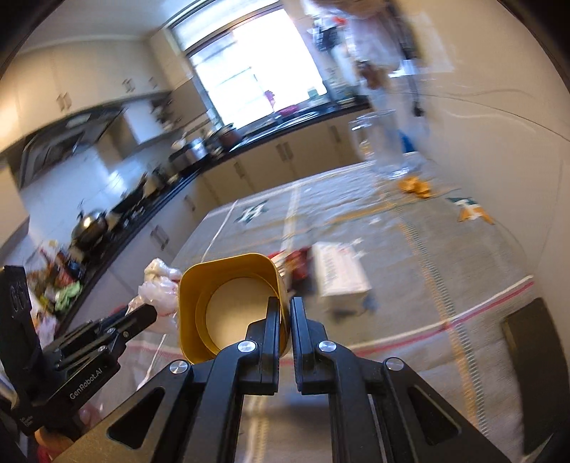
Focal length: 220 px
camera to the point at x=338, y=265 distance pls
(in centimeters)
26.6
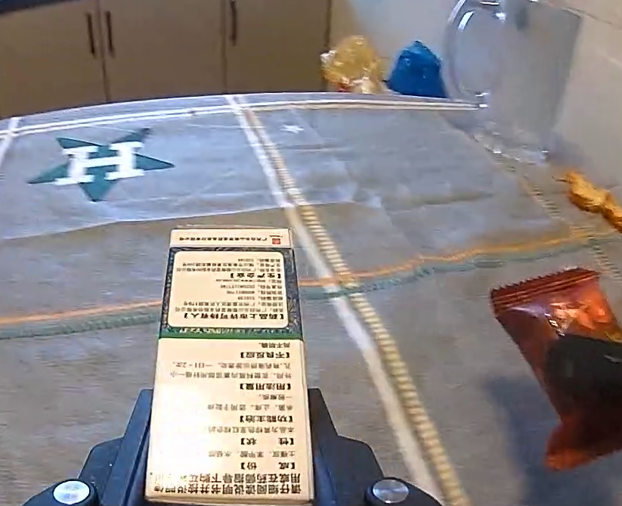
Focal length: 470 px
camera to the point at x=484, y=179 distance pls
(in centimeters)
35.4
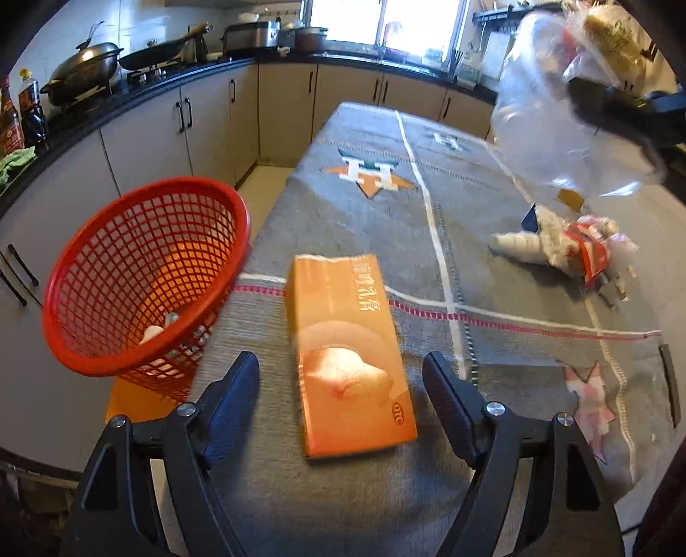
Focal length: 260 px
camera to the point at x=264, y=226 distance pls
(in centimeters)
19.1
